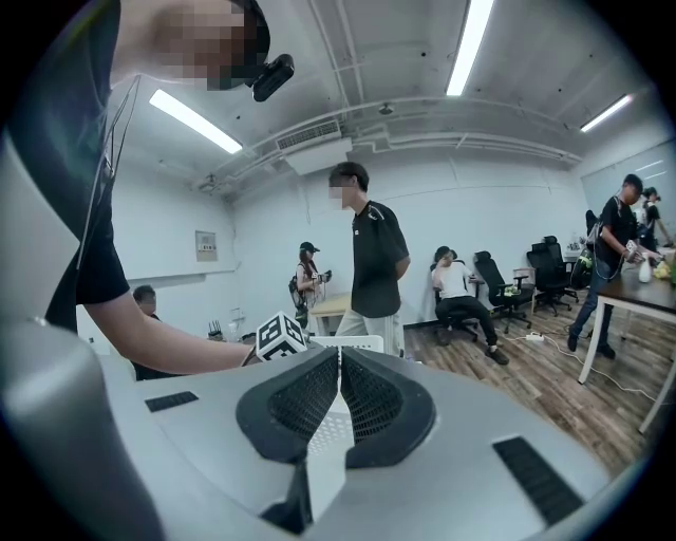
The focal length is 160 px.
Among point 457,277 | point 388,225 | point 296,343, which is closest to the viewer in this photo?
point 296,343

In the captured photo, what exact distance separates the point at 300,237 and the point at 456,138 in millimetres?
3033

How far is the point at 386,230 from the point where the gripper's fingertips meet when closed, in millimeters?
840

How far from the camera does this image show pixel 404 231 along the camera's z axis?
2378 mm

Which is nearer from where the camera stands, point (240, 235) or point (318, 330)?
point (318, 330)

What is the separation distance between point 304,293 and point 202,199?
2.76 m

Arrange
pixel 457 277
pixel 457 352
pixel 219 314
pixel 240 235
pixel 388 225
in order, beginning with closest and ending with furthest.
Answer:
pixel 388 225
pixel 457 352
pixel 457 277
pixel 219 314
pixel 240 235

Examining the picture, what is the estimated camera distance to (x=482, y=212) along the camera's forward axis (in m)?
2.06

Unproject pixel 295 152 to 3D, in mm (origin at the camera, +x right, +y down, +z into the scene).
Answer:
(-639, -1718, 1974)

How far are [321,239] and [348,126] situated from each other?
1.83 metres

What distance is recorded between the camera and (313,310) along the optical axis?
1791 millimetres

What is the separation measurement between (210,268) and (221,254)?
400 millimetres

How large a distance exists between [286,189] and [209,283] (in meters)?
2.29

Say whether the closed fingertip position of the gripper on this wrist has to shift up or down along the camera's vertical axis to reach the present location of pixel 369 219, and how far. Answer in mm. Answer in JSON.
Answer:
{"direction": "up", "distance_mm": 358}

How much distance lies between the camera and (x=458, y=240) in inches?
85.95

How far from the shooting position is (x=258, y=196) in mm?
2924

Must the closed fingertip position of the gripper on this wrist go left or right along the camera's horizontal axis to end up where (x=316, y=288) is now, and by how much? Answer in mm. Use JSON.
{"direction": "left", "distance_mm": 293}

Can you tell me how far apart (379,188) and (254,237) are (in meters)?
2.54

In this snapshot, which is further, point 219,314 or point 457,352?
point 219,314

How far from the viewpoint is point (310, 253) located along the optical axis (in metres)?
2.19

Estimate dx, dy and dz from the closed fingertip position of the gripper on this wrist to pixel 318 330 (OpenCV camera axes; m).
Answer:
(-0.227, 0.602, 1.615)

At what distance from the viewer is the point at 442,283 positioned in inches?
74.44

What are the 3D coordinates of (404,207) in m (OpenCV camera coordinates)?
(1.026, -1.015, 2.358)

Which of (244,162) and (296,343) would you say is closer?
(296,343)

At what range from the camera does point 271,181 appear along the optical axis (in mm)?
2771

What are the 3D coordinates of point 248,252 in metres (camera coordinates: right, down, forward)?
(-1.863, -0.399, 3.039)

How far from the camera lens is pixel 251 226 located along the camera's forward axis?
2992 millimetres
